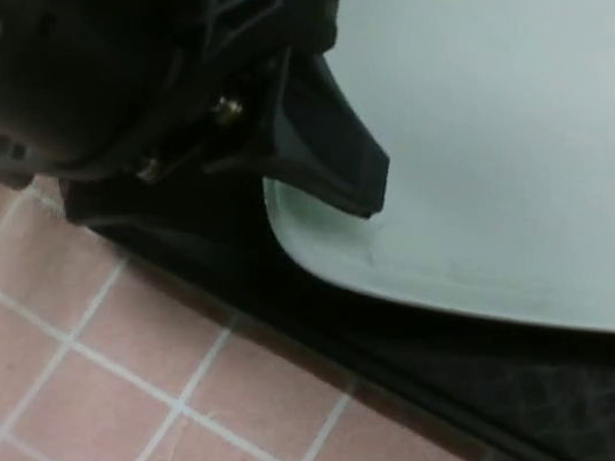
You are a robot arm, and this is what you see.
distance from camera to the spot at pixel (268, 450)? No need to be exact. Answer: approximately 34cm
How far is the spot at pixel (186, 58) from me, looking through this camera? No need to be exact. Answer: approximately 27cm
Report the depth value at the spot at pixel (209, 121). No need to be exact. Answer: approximately 29cm
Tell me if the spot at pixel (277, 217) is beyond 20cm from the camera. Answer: yes
